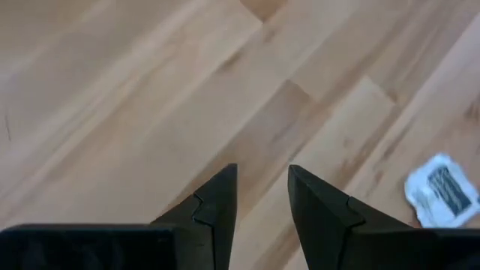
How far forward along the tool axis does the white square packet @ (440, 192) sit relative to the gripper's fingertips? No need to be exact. 7 centimeters forward.
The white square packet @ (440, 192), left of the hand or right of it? That's right.
